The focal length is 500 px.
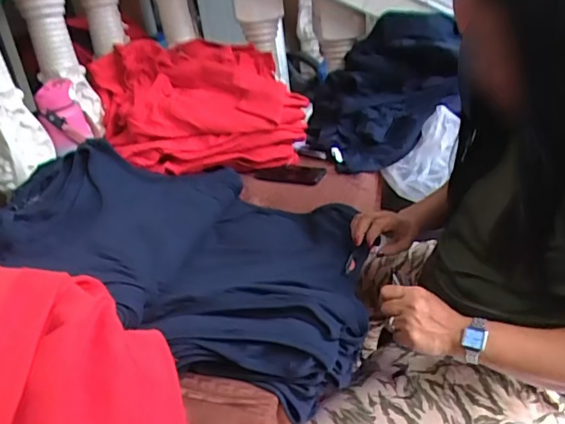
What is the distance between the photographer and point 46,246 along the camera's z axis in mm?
790

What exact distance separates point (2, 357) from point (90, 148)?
78.4 cm

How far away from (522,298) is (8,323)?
628 mm

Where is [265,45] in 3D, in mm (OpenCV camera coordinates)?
(-50, -487, 1471)

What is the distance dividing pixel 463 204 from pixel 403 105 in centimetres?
55.3

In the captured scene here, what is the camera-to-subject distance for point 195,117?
1.207m

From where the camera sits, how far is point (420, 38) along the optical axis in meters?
1.307

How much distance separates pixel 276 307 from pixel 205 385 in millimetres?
136

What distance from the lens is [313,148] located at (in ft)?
4.245

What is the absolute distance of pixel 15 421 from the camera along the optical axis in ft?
0.766

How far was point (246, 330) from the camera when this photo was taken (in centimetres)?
66.7

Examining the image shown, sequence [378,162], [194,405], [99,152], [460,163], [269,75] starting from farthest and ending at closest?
[269,75]
[378,162]
[99,152]
[460,163]
[194,405]

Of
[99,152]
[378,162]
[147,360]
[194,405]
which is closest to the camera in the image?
[147,360]

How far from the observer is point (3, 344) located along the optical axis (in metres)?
0.267

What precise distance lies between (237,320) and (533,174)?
0.423 meters

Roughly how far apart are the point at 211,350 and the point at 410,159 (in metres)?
0.741

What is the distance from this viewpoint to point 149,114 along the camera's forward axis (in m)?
1.182

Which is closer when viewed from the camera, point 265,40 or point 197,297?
point 197,297

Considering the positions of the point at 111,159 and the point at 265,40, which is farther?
the point at 265,40

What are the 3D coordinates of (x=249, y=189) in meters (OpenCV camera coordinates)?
(-0.072, -0.049, 1.115)

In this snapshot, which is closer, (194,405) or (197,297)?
(194,405)

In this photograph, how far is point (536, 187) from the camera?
60.9 centimetres

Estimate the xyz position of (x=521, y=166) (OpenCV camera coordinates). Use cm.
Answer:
(29.8, -5.7, 61.0)
